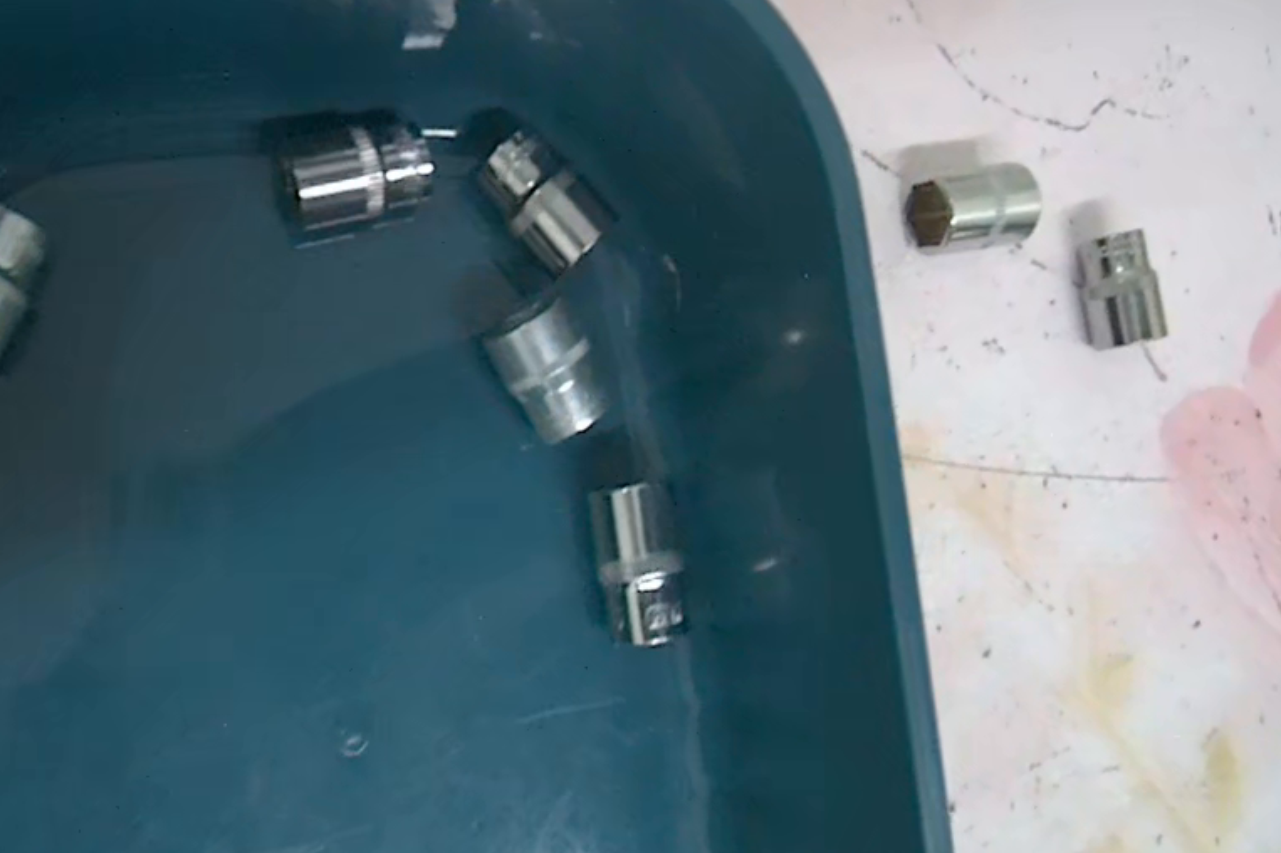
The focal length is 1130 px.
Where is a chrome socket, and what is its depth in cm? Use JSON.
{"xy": [627, 512], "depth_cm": 22.2}
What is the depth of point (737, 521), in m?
0.22
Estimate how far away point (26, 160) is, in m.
0.19
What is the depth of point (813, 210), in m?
0.18
